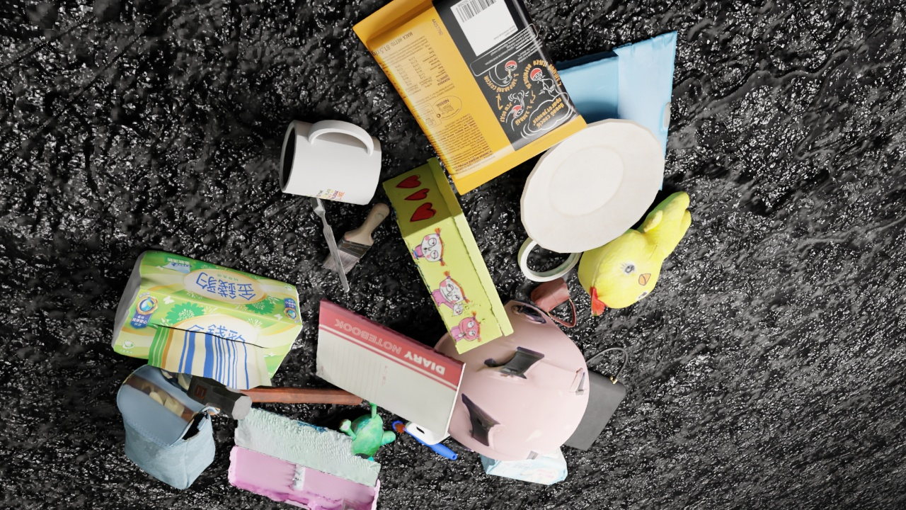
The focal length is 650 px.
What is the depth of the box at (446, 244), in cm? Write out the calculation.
Edge pixels: (409, 171), (484, 343)
Actual size parallel to the image plane ≈ 23.0 cm
Size in pixels = √((484 − 409)² + (343 − 171)²) = 188 px
Distance = focal length × actual size ÷ size in pixels = 650 × 23.0 ÷ 188 = 79.5 cm
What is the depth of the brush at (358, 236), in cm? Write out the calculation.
Edge pixels: (386, 204), (333, 271)
Actual size parallel to the image plane ≈ 10.2 cm
Size in pixels = √((386 − 333)² + (271 − 204)²) = 85 px
Distance = focal length × actual size ÷ size in pixels = 650 × 10.2 ÷ 85 = 78.0 cm
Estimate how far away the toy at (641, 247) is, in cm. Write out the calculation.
Edge pixels: (582, 286), (691, 214)
Actual size parallel to the image plane ≈ 18.3 cm
Size in pixels = √((691 − 582)² + (286 − 214)²) = 131 px
Distance = focal length × actual size ÷ size in pixels = 650 × 18.3 ÷ 131 = 90.8 cm
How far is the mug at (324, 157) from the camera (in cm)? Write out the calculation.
Edge pixels: (280, 162), (381, 162)
Actual size parallel to the image plane ≈ 10.6 cm
Size in pixels = 381 − 280 = 101 px
Distance = focal length × actual size ÷ size in pixels = 650 × 10.6 ÷ 101 = 68.2 cm
